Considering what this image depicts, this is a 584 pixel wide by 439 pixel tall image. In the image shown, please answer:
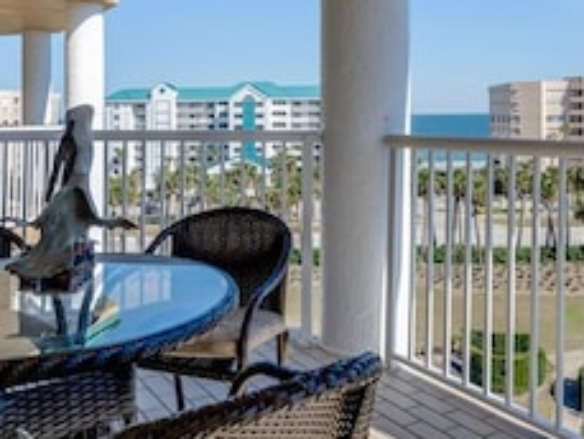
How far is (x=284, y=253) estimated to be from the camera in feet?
8.99

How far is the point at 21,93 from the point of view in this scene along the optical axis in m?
10.4

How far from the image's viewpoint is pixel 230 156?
4.43 m

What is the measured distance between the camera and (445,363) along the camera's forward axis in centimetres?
352

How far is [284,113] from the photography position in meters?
7.92

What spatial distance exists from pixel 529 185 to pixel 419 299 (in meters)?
1.00

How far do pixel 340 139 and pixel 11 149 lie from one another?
2639 millimetres

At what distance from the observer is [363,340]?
3.77m

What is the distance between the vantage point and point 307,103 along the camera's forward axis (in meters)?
6.21

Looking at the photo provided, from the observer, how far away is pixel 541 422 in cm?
300

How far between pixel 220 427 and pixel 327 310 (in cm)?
274

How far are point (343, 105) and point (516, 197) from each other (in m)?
0.97

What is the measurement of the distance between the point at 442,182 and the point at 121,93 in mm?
8304

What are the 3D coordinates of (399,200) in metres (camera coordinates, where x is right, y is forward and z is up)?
(0.54, 3.66, 0.12)

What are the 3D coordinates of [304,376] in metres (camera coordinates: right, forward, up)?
(0.02, 1.21, -0.25)

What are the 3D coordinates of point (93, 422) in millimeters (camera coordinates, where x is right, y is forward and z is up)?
(-636, 2318, -627)

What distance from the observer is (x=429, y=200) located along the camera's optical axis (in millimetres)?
3499
